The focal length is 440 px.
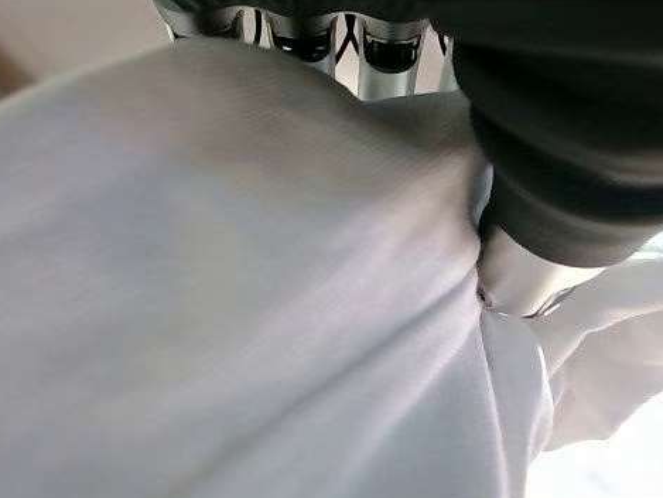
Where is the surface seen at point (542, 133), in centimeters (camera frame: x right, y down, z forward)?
(3.0, -1.6, 6.2)

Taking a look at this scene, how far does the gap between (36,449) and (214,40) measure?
87 mm

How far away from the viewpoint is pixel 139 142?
0.09 meters

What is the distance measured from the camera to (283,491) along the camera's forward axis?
0.09 m

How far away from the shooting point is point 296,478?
0.302ft

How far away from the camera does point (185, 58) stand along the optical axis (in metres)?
0.09

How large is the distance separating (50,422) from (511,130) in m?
0.09

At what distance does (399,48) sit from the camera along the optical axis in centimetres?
10.6

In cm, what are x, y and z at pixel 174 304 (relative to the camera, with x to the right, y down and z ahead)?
(-3.1, 1.1, 8.7)

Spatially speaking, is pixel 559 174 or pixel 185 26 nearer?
pixel 559 174

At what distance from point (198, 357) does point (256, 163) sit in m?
0.04

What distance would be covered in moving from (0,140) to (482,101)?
85 millimetres

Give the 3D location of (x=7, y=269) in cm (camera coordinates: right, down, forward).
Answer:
(-5.9, 0.4, 8.1)

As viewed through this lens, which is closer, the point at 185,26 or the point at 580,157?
the point at 580,157

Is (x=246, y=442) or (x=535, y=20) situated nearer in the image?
(x=535, y=20)

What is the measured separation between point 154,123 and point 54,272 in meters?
0.03

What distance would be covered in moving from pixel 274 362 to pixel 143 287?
0.03 metres

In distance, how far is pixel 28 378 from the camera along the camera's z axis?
0.08 metres

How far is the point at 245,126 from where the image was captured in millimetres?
93

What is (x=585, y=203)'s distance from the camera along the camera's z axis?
0.07 m

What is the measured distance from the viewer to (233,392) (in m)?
0.09
